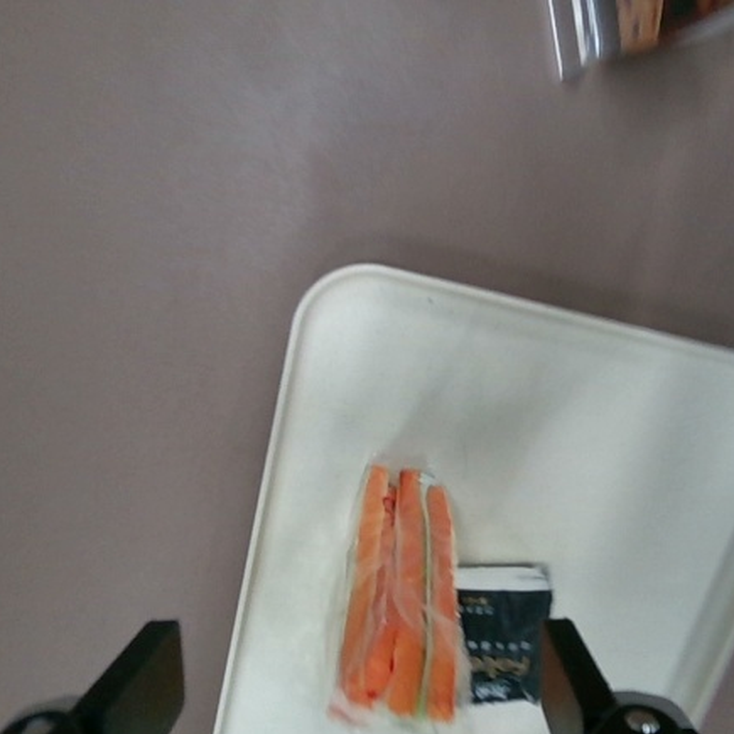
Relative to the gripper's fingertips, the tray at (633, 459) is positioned 123mm to the right, 4mm up and 174mm forward.
